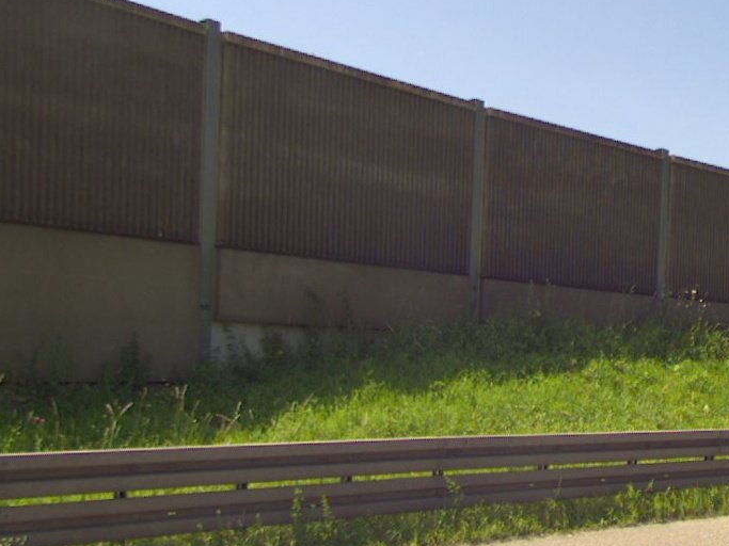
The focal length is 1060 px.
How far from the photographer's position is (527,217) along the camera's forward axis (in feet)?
59.9

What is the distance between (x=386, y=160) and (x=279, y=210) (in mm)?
2153

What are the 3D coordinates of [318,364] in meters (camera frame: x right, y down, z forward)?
(-0.60, 1.22, 14.95)

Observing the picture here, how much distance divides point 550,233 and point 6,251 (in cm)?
940

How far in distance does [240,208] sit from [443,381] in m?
3.52

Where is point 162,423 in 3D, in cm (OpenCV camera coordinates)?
(-217, 161, 1202)

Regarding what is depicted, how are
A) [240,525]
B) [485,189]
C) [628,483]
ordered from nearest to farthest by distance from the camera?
[240,525]
[628,483]
[485,189]

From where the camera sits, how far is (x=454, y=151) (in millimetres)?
17405

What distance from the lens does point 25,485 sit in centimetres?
778

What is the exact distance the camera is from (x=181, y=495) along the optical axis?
27.5 ft

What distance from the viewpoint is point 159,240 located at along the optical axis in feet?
45.8

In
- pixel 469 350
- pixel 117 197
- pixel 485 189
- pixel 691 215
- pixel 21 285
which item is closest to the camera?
pixel 21 285

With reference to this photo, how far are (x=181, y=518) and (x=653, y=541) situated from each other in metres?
4.08

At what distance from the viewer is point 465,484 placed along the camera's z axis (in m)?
9.87

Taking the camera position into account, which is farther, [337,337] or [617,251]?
[617,251]

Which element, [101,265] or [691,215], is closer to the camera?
[101,265]

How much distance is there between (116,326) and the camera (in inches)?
531

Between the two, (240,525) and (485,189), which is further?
(485,189)

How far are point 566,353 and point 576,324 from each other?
36.8 inches

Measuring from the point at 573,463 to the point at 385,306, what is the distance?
5.79 metres

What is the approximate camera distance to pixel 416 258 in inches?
660

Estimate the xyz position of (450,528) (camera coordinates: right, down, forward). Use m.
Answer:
(0.78, 2.21, 9.40)

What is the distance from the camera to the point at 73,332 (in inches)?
516
